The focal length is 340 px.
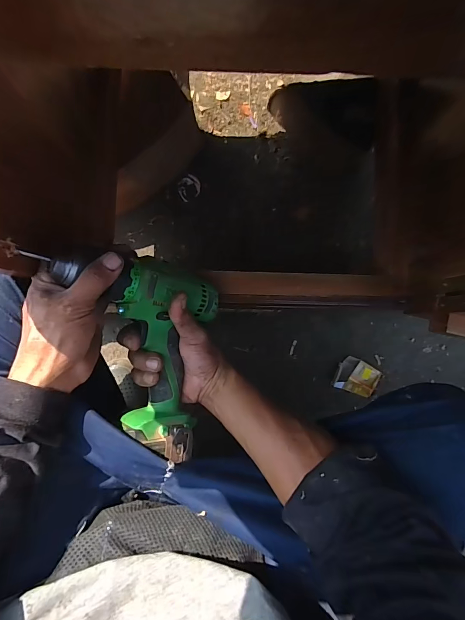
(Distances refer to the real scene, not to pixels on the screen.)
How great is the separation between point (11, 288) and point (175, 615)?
1.001ft

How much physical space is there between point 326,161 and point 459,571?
629mm

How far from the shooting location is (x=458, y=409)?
0.34m

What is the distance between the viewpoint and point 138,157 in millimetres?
557

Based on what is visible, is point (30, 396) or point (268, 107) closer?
point (30, 396)

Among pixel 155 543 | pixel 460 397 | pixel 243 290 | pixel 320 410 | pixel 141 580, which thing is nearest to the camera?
pixel 141 580

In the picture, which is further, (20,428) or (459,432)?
(459,432)

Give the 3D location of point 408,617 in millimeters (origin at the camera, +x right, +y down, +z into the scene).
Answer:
(105, 184, 202)

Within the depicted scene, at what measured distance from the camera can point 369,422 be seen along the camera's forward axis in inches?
13.99

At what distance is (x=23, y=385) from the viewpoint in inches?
10.38

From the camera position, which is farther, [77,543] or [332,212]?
[332,212]

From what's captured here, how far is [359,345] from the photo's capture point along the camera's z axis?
2.152ft

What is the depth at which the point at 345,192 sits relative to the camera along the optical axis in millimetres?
661

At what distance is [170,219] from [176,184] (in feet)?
0.23

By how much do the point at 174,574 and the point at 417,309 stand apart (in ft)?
1.22

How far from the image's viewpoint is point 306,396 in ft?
2.06

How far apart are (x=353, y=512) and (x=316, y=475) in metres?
0.04

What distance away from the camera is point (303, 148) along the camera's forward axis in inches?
25.63

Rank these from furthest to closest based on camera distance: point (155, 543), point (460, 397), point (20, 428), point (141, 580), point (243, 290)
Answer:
point (243, 290), point (460, 397), point (155, 543), point (141, 580), point (20, 428)

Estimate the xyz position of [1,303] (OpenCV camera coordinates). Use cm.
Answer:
(-20.1, -0.6, 29.3)

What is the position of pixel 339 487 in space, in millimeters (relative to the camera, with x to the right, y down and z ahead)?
(86, 142, 270)

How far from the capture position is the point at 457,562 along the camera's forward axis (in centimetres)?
23.4

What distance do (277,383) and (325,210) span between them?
0.35 m
